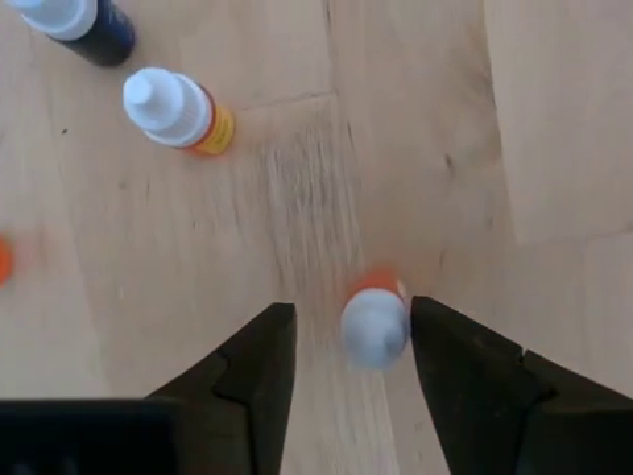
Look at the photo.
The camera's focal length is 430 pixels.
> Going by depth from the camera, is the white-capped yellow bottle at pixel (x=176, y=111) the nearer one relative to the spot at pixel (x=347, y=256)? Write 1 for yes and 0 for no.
1
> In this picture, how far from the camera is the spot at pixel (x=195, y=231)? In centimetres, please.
13.5 cm
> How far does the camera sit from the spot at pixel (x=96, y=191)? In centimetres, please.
13.6 cm
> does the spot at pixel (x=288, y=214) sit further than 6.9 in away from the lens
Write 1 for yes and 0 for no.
0
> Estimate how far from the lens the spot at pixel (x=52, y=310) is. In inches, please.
5.5 in
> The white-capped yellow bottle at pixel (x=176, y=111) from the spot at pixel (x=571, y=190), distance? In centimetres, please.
11.4 cm
